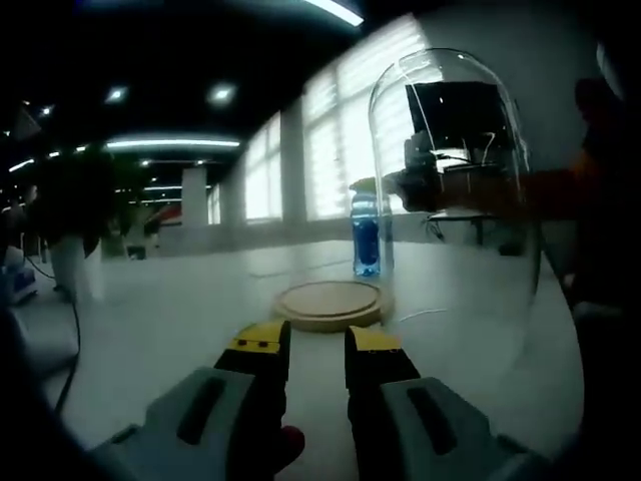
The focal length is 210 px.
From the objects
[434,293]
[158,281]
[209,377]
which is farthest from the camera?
[158,281]

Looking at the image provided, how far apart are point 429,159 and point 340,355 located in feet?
1.24

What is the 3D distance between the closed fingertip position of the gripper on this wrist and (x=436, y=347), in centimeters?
12.4

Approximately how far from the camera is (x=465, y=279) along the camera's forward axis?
0.34 metres

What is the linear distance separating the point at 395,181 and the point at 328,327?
0.31 meters

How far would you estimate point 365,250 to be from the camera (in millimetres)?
464

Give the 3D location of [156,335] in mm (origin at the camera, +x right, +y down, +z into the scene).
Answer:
(-205, 125, 173)

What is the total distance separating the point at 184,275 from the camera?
0.52m

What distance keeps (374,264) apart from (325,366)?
33.0 cm

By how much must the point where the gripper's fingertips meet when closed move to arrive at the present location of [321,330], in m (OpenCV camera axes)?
(-0.003, 0.058, 0.096)

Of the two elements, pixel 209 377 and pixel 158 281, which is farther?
pixel 158 281

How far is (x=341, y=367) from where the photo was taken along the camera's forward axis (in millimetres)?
151

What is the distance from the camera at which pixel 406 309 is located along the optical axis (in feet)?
0.85

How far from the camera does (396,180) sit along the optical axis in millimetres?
408

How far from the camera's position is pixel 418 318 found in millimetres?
225

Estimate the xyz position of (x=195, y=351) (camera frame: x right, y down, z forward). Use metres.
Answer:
(-0.132, 0.121, 0.161)

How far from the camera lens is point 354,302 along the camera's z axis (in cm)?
26.7

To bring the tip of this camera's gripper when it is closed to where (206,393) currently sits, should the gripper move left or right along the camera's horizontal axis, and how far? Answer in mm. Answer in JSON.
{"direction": "left", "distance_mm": 36}

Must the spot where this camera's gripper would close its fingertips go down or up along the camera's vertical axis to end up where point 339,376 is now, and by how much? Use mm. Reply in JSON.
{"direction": "down", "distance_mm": 63}

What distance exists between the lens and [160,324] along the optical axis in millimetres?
204

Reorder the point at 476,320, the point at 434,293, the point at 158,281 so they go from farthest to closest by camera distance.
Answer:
the point at 158,281
the point at 434,293
the point at 476,320

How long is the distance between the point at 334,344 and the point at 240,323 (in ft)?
0.42

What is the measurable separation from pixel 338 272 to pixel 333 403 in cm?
41.4

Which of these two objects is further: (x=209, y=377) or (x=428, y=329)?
(x=428, y=329)

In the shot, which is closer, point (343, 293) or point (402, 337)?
point (402, 337)

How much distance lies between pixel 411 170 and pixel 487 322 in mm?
308

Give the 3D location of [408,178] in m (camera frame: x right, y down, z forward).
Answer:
(0.161, -0.105, 0.385)
